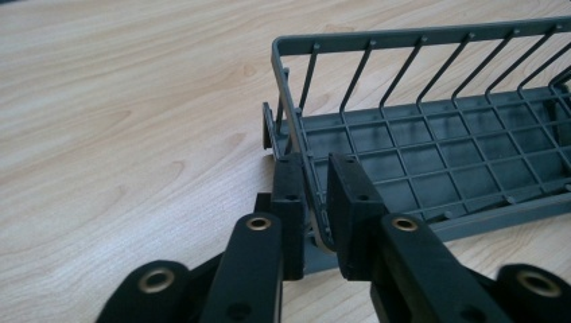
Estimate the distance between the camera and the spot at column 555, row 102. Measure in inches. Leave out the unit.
9.2
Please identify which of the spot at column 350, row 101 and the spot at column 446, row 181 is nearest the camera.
spot at column 446, row 181
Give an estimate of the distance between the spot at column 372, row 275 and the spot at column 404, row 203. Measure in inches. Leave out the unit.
5.2
